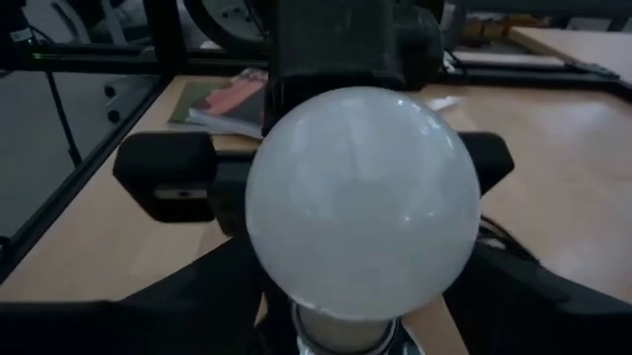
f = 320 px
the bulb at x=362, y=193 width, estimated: 2 in
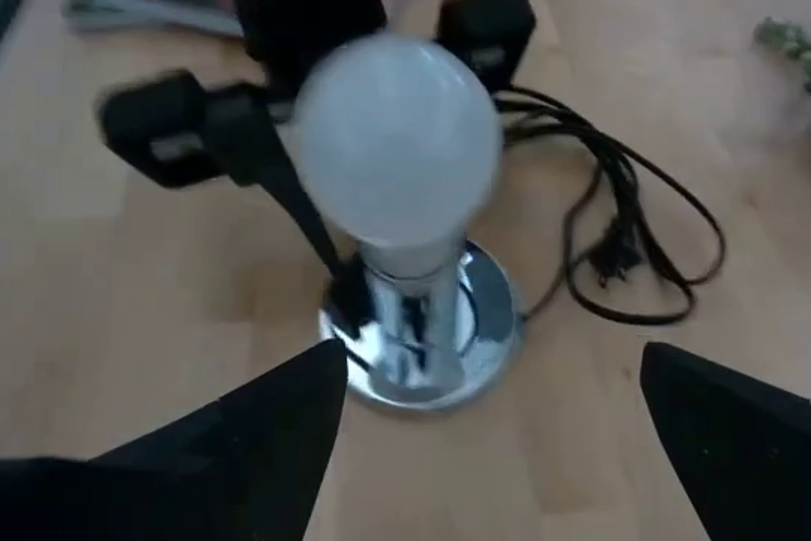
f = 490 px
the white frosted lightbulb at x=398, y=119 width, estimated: 2 in
